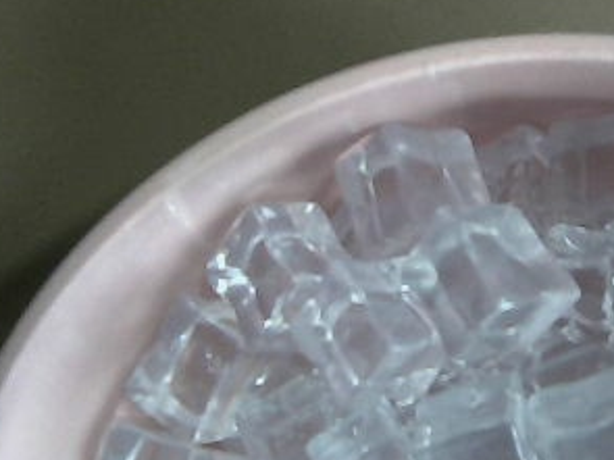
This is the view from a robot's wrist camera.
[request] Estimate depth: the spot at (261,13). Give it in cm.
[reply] 23.8 centimeters
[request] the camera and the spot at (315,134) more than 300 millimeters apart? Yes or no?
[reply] no
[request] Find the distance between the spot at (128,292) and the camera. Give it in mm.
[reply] 182 millimeters
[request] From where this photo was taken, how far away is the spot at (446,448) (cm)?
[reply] 19.4 centimeters
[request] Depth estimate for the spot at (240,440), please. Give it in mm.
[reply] 207 millimeters
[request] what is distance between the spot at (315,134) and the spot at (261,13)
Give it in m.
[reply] 0.075 meters
